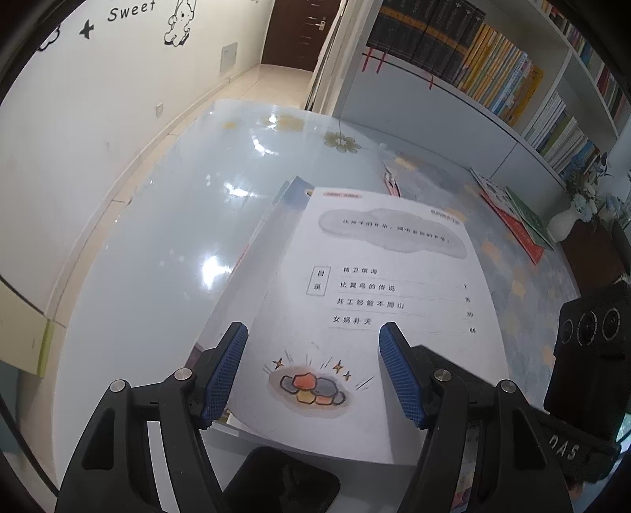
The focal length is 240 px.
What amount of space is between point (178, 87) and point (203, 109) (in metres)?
0.49

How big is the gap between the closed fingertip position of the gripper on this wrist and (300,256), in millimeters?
53

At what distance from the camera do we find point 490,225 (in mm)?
383

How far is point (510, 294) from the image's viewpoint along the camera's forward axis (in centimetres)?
28.8

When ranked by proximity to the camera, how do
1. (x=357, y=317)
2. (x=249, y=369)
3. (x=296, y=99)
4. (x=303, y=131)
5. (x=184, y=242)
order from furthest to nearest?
(x=296, y=99), (x=303, y=131), (x=184, y=242), (x=357, y=317), (x=249, y=369)

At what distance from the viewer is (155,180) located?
24.6 centimetres

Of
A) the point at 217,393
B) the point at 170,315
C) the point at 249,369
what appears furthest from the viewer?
the point at 170,315

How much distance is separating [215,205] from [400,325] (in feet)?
0.72

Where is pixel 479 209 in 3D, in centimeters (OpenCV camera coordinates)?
(34.1, -11.3, 40.5)

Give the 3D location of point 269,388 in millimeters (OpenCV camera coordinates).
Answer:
(-23, 64, 113)

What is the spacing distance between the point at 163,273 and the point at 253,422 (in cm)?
15.5

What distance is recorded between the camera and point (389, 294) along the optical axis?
0.15m

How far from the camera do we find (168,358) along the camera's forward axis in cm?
15.4

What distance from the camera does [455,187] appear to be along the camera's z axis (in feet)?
1.38

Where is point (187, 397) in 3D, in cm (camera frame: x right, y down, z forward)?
(-4.0, 4.2, 6.1)

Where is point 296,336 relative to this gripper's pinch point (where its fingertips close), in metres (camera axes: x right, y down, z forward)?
(-0.009, 0.005, 0.001)

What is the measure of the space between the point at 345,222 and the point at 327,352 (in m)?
0.10

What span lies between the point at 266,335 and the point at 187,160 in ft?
0.91

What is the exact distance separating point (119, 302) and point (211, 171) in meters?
0.19

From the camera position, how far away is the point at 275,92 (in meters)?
2.33

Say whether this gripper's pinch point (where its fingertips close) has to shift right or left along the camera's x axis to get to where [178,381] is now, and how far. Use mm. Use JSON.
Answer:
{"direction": "left", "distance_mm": 44}

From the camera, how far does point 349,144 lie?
0.40 m

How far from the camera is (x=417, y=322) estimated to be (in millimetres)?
135

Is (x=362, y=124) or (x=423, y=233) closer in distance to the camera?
(x=423, y=233)

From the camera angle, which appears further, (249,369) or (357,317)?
(357,317)

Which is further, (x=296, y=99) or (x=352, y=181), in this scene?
(x=296, y=99)

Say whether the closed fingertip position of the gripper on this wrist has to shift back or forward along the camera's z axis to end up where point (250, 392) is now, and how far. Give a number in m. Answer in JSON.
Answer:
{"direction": "back", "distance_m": 0.021}
